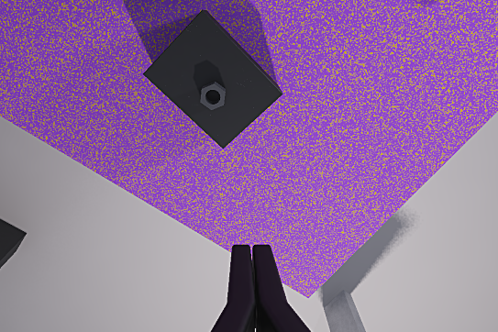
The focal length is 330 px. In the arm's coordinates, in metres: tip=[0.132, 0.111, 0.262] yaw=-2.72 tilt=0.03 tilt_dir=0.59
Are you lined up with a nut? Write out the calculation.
Nut: pixel (210, 103)
Where the gripper would land: (242, 102)
Gap right in the picture ≈ -0.035 m
Gap up in the picture ≈ 0.000 m
Picture right, in the arm's axes = (cos(yaw), sin(yaw)) = (cos(-2.72), sin(-2.72)) = (-0.912, -0.409)
Picture up, in the arm's axes = (-sin(yaw), cos(yaw)) = (0.409, -0.912)
Move = gap right × picture right + gap up × picture up = -0.035 × (-0.912, -0.409) + 0.000 × (0.409, -0.912) = (0.032, 0.014) m
Target = tip + move = (0.132, 0.111) + (0.032, 0.014) = (0.164, 0.125) m
Length of the move = √(0.032² + 0.014²) = 0.035 m
Lined up (within 0.02 m)? 0.035 ≥ 0.02, so no
